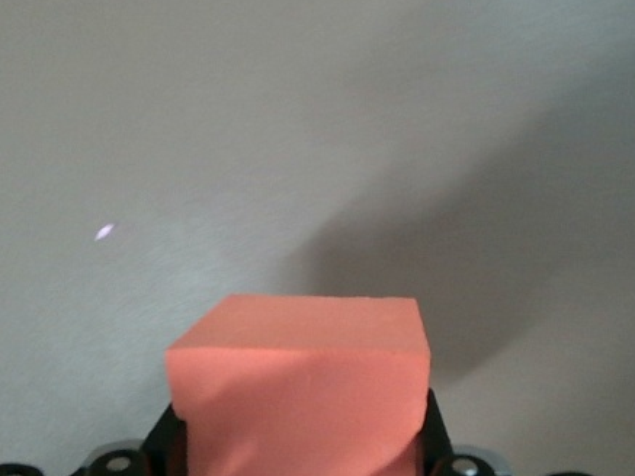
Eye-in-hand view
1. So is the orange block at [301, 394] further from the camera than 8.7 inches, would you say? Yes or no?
no
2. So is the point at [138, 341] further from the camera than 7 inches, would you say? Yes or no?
yes
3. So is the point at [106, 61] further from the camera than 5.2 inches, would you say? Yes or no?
yes
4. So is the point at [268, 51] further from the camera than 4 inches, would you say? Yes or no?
yes
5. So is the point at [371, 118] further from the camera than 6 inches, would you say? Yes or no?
yes
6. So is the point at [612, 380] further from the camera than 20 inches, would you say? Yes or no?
no
